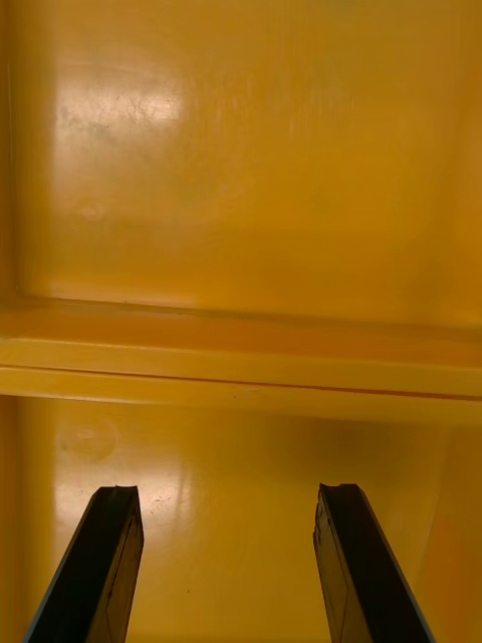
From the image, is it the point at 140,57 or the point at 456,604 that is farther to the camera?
the point at 456,604

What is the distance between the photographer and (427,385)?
196 mm

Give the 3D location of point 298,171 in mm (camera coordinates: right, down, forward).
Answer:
(40, -83, 233)

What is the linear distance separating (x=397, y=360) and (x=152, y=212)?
0.525 ft

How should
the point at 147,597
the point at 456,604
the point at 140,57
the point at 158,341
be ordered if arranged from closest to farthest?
1. the point at 158,341
2. the point at 140,57
3. the point at 456,604
4. the point at 147,597

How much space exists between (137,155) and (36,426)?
0.190 m

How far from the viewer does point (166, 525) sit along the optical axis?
0.286 m

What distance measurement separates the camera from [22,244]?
0.239 meters

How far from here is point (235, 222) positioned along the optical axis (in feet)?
0.784

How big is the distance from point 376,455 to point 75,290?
0.760 ft

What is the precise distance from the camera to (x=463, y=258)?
0.809ft

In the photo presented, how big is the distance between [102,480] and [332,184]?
250mm

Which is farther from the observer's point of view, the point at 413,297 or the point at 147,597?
the point at 147,597

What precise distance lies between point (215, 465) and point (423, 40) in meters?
0.291

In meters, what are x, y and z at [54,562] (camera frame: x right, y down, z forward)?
(-0.132, 0.187, 0.291)

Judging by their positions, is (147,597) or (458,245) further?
(147,597)

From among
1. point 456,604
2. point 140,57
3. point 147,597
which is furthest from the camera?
point 147,597

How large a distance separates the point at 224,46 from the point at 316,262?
0.436ft

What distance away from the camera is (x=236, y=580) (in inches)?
11.72

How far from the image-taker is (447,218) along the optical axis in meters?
0.241

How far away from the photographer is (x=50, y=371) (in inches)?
7.47

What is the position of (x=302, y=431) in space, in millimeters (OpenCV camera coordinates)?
(49, 82, 271)

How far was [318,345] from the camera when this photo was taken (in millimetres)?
211
